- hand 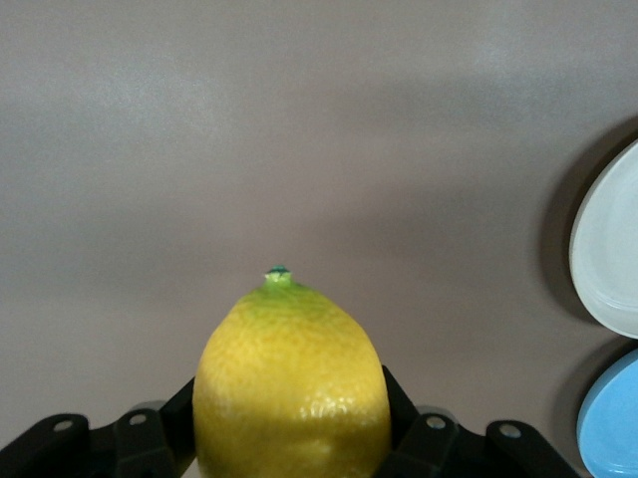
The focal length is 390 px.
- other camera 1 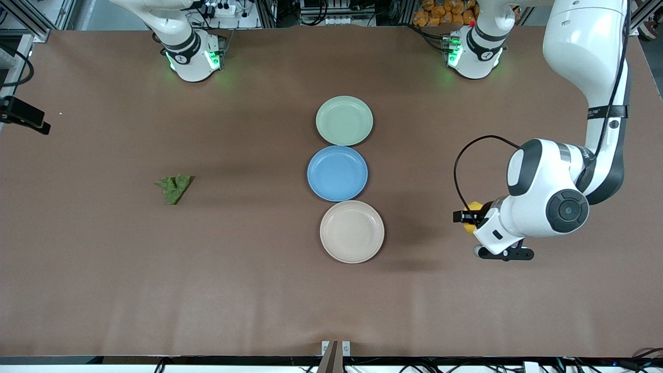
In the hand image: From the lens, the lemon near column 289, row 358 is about 4.1 inches away.
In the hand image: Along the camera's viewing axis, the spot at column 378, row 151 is 11.7 inches out.
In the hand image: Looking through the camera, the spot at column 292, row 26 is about 10.5 inches away.
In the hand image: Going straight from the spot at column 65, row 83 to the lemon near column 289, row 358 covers 11.1 inches.
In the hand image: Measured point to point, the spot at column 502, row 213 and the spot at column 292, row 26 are 8.6 inches apart.
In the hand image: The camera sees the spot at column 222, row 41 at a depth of 10.5 inches.
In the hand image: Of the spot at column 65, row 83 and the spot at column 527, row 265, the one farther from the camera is the spot at column 527, row 265.
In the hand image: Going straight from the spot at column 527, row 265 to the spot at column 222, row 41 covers 12.0 inches.
